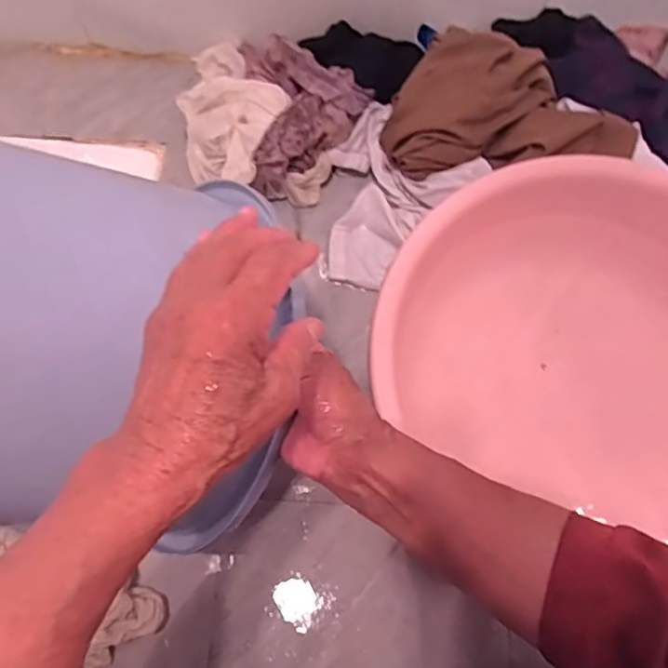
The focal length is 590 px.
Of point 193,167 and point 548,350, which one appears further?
point 193,167

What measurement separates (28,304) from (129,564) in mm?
187

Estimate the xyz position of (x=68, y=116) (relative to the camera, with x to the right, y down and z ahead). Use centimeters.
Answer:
(-37.3, -30.5, 83.3)

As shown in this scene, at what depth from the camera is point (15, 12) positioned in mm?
855

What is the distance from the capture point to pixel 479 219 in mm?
623

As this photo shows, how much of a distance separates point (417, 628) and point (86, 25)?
898 millimetres

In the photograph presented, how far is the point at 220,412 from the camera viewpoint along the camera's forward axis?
0.836 feet

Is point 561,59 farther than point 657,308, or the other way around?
point 561,59

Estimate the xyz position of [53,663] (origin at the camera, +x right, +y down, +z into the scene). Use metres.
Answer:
(-0.104, 0.122, 0.219)

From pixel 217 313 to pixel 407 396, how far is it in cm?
42.2

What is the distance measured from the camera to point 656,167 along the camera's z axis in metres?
0.63

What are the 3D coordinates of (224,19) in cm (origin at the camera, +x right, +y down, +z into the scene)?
(-15.3, -44.2, 83.2)

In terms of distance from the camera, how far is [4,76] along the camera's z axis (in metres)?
0.85

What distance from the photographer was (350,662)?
0.60m

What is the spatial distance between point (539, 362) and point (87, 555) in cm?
55.9

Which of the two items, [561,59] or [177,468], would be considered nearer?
[177,468]

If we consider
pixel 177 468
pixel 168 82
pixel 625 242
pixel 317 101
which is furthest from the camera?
pixel 168 82

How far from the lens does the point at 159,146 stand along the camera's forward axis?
0.82 meters

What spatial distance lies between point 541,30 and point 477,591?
723mm

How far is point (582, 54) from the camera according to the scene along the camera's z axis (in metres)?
0.77

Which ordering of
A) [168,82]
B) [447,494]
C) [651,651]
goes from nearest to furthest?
[651,651] < [447,494] < [168,82]

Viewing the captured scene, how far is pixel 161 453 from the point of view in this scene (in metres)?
0.25

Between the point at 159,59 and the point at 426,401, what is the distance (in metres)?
0.63
